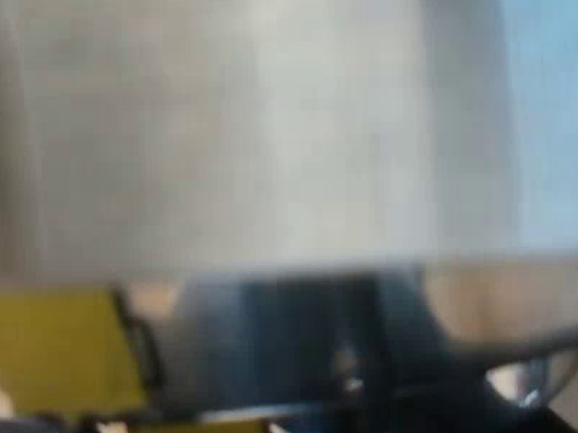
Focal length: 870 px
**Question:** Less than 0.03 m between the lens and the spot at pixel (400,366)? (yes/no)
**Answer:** No

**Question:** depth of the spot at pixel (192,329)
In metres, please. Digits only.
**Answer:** 0.06

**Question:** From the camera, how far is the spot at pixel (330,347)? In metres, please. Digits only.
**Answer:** 0.06

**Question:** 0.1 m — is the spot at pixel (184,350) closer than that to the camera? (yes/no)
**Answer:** Yes

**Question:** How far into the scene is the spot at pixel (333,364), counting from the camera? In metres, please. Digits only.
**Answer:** 0.06

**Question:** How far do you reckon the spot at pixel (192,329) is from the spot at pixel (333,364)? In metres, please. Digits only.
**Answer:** 0.01

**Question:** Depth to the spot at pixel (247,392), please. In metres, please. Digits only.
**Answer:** 0.06

